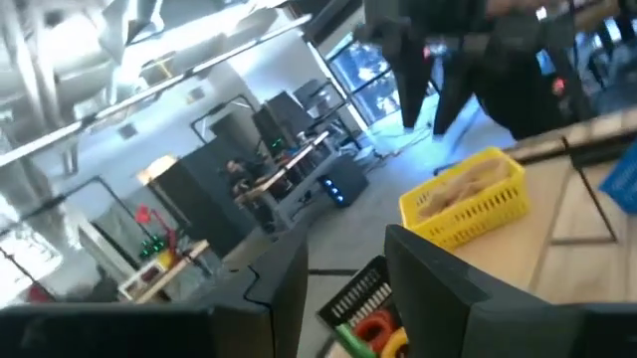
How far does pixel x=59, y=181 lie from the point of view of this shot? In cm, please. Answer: That's 349.4 centimeters.
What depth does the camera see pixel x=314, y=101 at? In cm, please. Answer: 465.7 centimeters.
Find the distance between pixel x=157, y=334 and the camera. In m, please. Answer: It's about 0.035 meters away.
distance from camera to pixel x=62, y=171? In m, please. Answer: 3.529 meters.
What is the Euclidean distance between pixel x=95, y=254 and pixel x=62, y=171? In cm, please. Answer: About 100.7 centimeters, straight-line.
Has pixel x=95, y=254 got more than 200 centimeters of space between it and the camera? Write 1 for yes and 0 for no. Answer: 1
